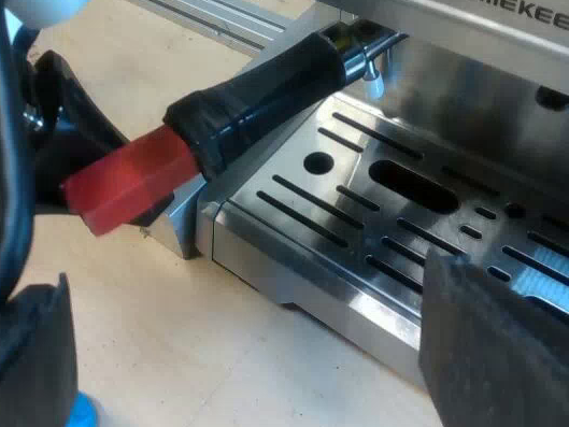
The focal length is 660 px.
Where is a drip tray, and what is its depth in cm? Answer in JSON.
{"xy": [333, 225], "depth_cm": 37.8}
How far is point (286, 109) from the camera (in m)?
0.28
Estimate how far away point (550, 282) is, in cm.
33.8
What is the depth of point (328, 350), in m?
0.39
